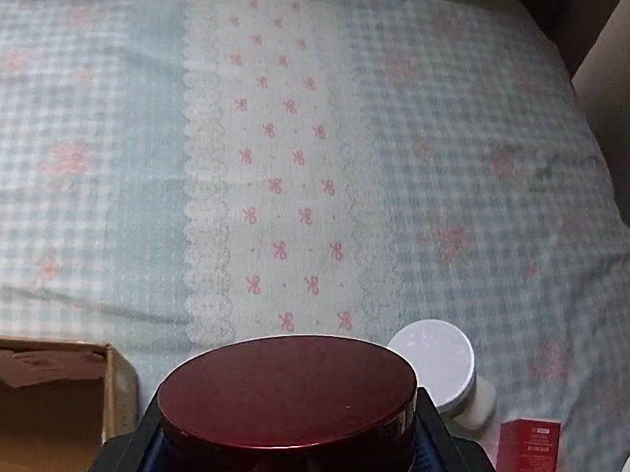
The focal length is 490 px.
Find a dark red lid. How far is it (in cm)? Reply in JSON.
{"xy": [283, 429], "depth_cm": 8.7}
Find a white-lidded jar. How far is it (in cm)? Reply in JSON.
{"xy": [436, 348], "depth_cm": 35.4}
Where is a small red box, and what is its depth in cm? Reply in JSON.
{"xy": [528, 444], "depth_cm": 35.3}
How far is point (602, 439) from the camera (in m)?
0.36
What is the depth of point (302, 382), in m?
0.11
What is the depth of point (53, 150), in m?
0.41
